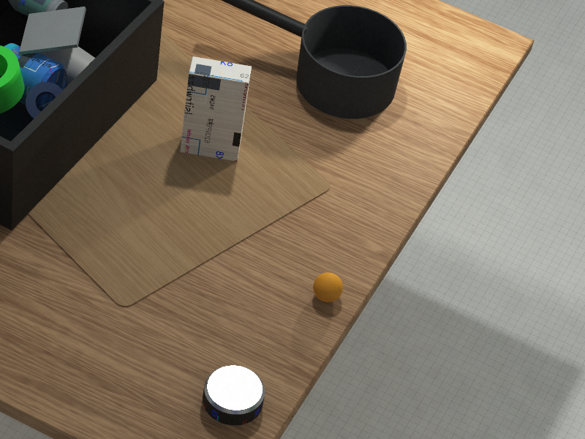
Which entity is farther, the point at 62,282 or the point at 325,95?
the point at 325,95

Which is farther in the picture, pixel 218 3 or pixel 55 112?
pixel 218 3

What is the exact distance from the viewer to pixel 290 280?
282.0cm

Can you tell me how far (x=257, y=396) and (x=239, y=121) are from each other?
1.577 ft

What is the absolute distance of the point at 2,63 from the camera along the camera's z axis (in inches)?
112.86

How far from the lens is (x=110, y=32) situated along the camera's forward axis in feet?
9.936

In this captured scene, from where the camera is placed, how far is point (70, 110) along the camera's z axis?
9.211 feet

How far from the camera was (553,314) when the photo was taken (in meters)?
3.880

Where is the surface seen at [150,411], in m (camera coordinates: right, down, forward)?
(-0.197, 0.266, 2.630)

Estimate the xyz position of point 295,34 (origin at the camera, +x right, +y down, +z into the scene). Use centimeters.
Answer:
(0.4, -29.9, 306.3)

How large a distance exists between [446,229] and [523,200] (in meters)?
0.202

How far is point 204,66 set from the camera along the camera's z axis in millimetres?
2851

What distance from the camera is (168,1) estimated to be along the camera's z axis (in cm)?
319.9

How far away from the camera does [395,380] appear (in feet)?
12.198

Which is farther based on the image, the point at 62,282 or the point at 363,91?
the point at 363,91

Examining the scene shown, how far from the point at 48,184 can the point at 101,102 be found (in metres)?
0.152

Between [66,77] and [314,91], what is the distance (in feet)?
1.300

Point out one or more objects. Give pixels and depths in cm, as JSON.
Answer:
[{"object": "pot", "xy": [343, 57], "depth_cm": 315.3}, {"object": "ball", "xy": [327, 287], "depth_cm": 276.8}]
